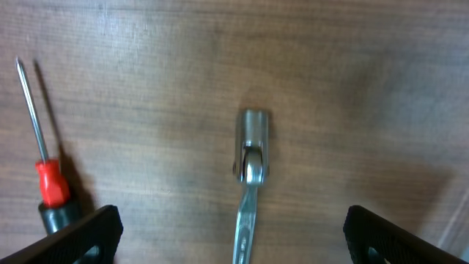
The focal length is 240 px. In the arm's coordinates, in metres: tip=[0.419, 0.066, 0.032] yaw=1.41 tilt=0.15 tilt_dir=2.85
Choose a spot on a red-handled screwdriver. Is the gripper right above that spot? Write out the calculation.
Red-handled screwdriver: at (50, 180)
Spot straight below the gripper: (232, 168)
Gap right in the image ≈ -0.095 m
Gap up in the image ≈ 0.000 m
Image right, in the arm's axes = (cos(yaw), sin(yaw)) = (cos(1.41), sin(1.41)) = (0.160, 0.987)
Image up, in the arm's axes = (-sin(yaw), cos(yaw)) = (-0.987, 0.160)
Move = gap right * image right + gap up * image up = -0.095 * (0.160, 0.987) + 0.000 * (-0.987, 0.160) = (-0.015, -0.094) m
New position = tip + move = (0.419, 0.066) + (-0.015, -0.094) = (0.404, -0.028) m
Length of the move = sqrt((-0.015)^2 + (-0.094)^2) = 0.095 m
Lined up (within 0.02 m)? 0.095 >= 0.02, so no
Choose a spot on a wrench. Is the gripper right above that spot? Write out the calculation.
Wrench: at (252, 147)
Spot straight below the gripper: (232, 168)
Gap right in the image ≈ 0.010 m
Gap up in the image ≈ 0.021 m
Image right, in the arm's axes = (cos(yaw), sin(yaw)) = (cos(1.41), sin(1.41)) = (0.160, 0.987)
Image up, in the arm's axes = (-sin(yaw), cos(yaw)) = (-0.987, 0.160)
Move = gap right * image right + gap up * image up = 0.010 * (0.160, 0.987) + 0.021 * (-0.987, 0.160) = (-0.019, 0.013) m
New position = tip + move = (0.419, 0.066) + (-0.019, 0.013) = (0.400, 0.079) m
Length of the move = sqrt((-0.019)^2 + 0.013^2) = 0.023 m
Lined up (within 0.02 m)? 0.023 >= 0.02, so no
